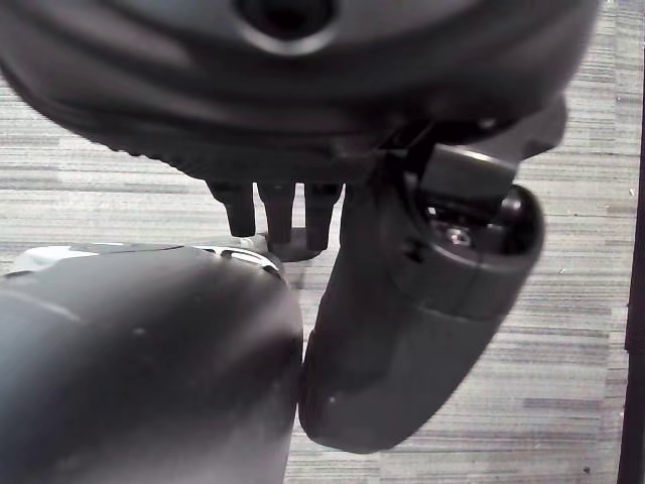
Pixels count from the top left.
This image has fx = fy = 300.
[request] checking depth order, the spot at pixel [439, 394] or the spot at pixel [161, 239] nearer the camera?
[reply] the spot at pixel [439, 394]
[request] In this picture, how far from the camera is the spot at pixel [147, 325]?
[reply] 3.3 in
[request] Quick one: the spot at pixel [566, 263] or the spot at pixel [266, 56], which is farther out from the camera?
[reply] the spot at pixel [566, 263]
